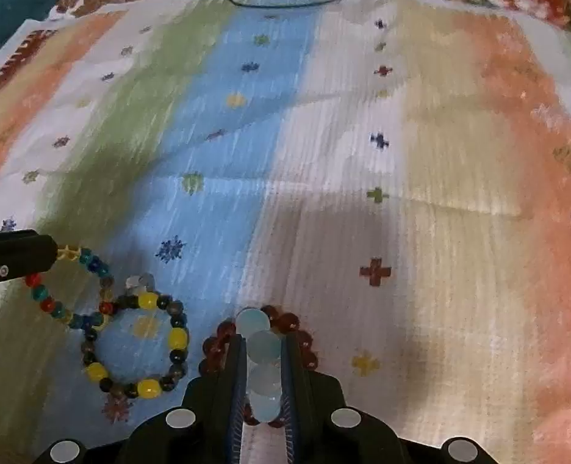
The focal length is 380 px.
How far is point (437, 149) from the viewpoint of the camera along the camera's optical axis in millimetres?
285

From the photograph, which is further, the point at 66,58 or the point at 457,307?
the point at 66,58

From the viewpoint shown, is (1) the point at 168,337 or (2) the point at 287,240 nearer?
(1) the point at 168,337

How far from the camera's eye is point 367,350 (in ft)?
0.672

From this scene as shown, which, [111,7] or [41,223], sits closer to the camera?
[41,223]

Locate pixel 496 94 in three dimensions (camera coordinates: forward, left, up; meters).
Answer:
(0.331, -0.222, 0.147)

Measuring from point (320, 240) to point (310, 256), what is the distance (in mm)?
13

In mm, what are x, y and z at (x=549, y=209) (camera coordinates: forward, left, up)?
(246, -211, 22)

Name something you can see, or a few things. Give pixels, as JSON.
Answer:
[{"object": "yellow-and-dark bead bracelet", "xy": [143, 348]}, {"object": "pale blue bead bracelet", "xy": [265, 366]}]

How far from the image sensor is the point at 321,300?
8.86 inches

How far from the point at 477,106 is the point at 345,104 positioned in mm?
134

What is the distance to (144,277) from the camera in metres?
0.248

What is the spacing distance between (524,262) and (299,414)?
22.0cm

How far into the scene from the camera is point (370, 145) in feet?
0.953

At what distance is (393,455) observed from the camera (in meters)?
0.063

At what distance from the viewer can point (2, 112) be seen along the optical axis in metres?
0.421

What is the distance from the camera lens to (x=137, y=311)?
23.4 cm

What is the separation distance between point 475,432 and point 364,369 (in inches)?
3.06
